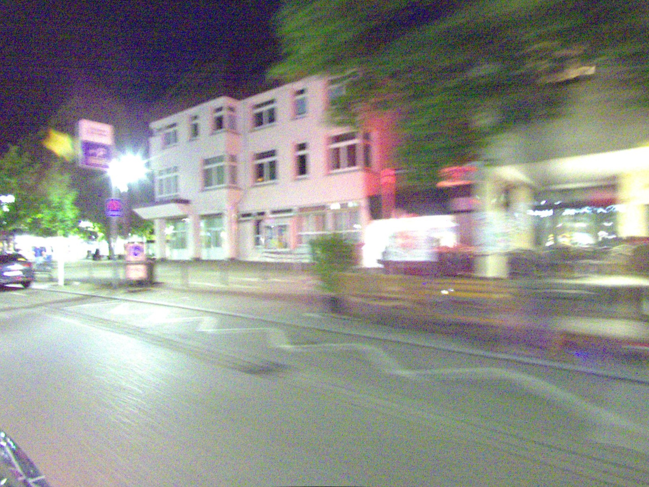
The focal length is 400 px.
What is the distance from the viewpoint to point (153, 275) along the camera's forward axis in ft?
52.1

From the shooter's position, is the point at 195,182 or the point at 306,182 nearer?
the point at 306,182

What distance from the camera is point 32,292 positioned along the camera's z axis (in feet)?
51.8

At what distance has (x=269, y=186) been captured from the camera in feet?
90.0

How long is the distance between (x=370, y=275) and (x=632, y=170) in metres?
9.38

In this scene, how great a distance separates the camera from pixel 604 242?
1424 cm

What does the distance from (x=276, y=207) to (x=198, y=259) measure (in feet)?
27.3

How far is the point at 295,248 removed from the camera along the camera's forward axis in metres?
25.8

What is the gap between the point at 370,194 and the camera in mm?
23177

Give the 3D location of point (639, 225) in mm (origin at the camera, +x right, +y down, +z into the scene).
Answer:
(9222, -528, 11872)

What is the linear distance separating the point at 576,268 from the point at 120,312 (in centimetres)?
1293

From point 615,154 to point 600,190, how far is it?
5.85 m

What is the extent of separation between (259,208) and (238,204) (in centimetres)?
194

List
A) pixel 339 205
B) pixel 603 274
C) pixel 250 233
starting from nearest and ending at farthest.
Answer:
pixel 603 274
pixel 339 205
pixel 250 233

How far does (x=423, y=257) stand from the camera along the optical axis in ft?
38.5

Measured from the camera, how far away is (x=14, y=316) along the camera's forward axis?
32.0ft

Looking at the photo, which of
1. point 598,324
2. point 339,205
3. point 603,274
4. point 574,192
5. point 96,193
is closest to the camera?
point 598,324

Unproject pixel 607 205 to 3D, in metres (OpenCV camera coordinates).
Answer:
(9.76, -1.28, 13.98)

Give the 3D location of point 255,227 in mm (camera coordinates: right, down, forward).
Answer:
(-4814, -1126, 28337)

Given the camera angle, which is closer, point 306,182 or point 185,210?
point 306,182

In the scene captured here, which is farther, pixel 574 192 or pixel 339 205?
pixel 339 205

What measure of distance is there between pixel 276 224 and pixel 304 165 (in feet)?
16.3

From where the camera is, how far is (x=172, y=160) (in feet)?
103
